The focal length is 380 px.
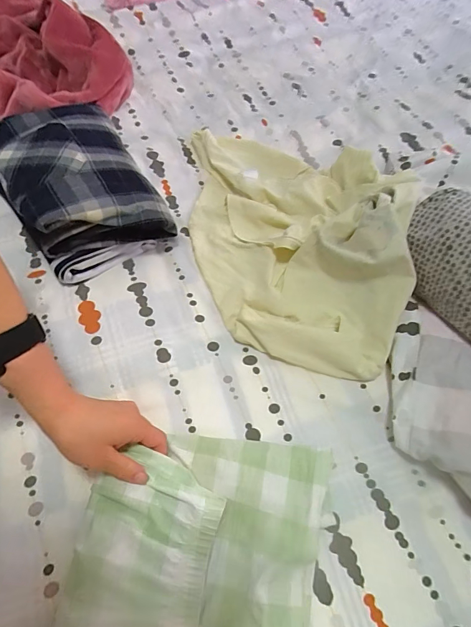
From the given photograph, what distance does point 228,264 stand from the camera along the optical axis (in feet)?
1.697

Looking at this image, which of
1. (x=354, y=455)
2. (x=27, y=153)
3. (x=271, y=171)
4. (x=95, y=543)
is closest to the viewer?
(x=95, y=543)

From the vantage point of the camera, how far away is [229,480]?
1.264 ft

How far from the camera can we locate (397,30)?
2.962ft

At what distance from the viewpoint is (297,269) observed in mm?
518

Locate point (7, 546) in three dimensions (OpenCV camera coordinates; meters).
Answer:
(-0.221, 0.227, 0.370)

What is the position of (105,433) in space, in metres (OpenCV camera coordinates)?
(-0.116, 0.108, 0.340)

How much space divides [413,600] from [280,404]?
8.62 inches

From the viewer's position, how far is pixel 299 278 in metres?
0.519

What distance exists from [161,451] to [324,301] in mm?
274

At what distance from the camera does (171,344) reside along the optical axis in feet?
1.513

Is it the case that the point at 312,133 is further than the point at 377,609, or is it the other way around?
the point at 312,133

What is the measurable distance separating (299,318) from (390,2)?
3.149 ft

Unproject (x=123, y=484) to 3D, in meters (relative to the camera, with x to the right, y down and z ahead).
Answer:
(-0.109, 0.166, 0.369)

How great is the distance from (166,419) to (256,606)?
192 millimetres

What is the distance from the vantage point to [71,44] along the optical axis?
0.637 m

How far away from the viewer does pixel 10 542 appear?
37.1cm

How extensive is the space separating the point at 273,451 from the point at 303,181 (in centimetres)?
39.6

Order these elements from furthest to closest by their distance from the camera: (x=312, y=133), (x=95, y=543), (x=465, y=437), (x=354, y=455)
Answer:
(x=312, y=133) → (x=354, y=455) → (x=465, y=437) → (x=95, y=543)

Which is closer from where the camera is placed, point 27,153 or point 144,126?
point 27,153

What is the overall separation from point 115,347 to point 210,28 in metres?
0.768

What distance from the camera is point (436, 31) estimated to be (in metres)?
0.916
